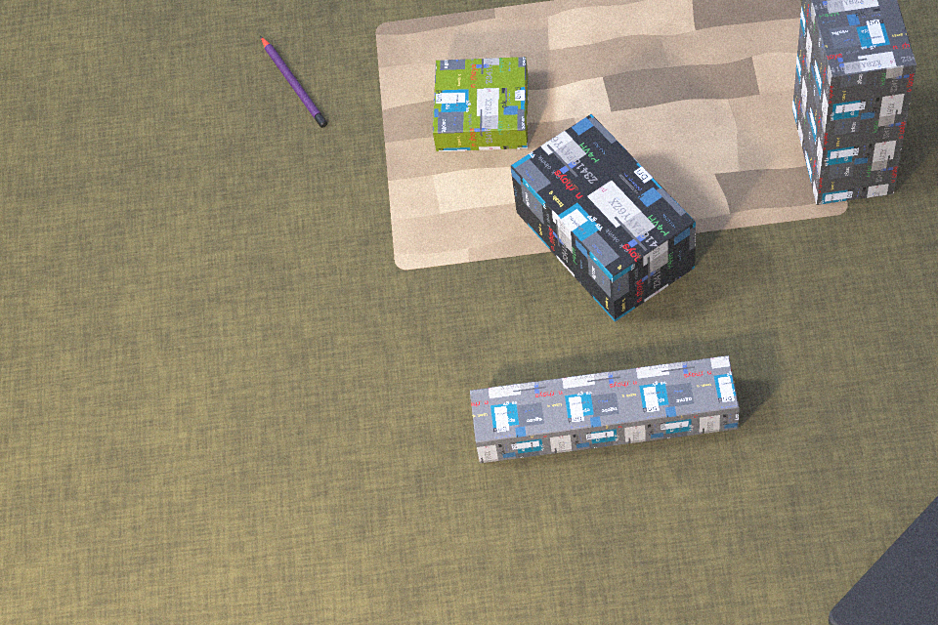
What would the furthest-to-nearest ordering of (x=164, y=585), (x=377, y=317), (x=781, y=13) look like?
(x=781, y=13), (x=377, y=317), (x=164, y=585)

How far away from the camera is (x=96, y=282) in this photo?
1520 millimetres

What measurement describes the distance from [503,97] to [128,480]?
1.416 ft

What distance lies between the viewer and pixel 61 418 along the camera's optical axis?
1.459 meters

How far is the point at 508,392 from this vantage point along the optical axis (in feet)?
4.572

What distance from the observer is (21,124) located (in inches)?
63.34

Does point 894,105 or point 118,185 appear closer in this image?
point 894,105

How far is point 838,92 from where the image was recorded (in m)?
1.366

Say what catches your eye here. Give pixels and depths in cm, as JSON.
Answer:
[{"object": "pen", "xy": [294, 83], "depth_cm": 159.4}]

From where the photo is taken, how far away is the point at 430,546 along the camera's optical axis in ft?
4.514

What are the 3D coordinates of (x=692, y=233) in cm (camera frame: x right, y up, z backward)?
(16.9, 5.9, -142.7)

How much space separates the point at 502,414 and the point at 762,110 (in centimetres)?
35.9

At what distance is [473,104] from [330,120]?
0.126 metres

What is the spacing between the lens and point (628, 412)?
1376 mm

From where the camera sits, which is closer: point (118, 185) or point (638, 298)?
point (638, 298)

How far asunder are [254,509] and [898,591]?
0.470 meters

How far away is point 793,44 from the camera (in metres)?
1.574

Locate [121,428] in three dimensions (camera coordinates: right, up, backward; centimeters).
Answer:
(-26.7, -8.9, -145.0)
